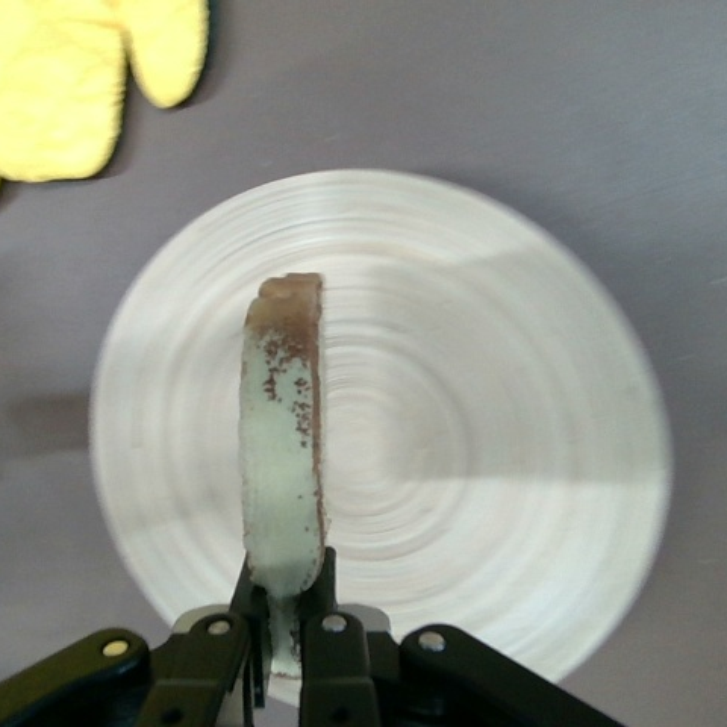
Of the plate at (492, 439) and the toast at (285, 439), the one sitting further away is the plate.
